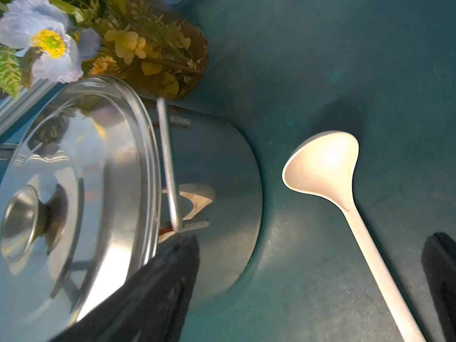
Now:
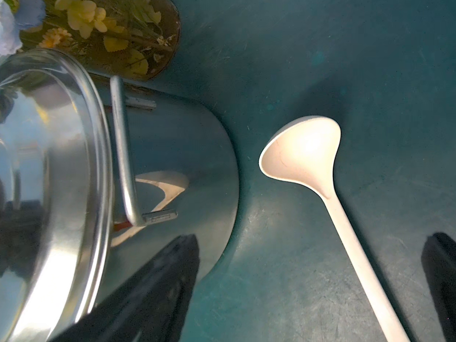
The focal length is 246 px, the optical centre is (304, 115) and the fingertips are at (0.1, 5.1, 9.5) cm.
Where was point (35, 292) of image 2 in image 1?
[95, 287]
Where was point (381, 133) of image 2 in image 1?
[398, 147]
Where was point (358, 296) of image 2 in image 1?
[380, 309]
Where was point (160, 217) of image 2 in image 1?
[195, 224]
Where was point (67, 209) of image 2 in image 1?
[123, 212]
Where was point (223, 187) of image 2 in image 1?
[247, 200]
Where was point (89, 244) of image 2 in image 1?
[139, 244]
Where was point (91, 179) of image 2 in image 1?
[142, 187]
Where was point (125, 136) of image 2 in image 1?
[170, 149]
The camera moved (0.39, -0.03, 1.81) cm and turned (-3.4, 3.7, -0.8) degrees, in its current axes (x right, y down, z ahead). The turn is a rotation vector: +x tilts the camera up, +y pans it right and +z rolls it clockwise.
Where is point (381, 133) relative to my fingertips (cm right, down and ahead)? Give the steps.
Same point in image 1: (398, 147)
Lens distortion: small
Without the rotation = (398, 147) rotated by (3.4, -3.7, 0.8) degrees = (379, 133)
Disparity in x = 379 − 381 = -2 px, too small to triangulate
Depth by eye ≈ 27.9 cm
Right of the camera ≈ 8.6 cm
Down from the camera ≈ 1.9 cm
Offset = (right, down, depth) − fingertips = (8.6, 1.9, 27.9) − (0.1, 5.1, 9.5) = (8.5, -3.2, 18.4) cm
Between the fingers? no
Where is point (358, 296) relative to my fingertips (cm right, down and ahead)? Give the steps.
Same point in image 1: (380, 309)
Lens distortion: small
Without the rotation = (380, 309) rotated by (3.4, -3.7, 0.8) degrees = (358, 284)
Disparity in y = 284 − 296 = -12 px
Pixels from centre = 284 − 115 = 169 px
Depth = (focal length × move down − pixels from centre × move ahead) / disparity = (246 × (-0.03) − 169 × 1.81) / (-12) = (-7.38 − 305.89) / (-12) = -313.27 / (-12) = 26.1 cm
Right of the camera ≈ 5.6 cm
Down from the camera ≈ 18.0 cm
Offset = (right, down, depth) − fingertips = (5.6, 18.0, 26.1) − (0.1, 5.1, 9.5) = (5.5, 12.9, 16.6) cm
Between the fingers? no
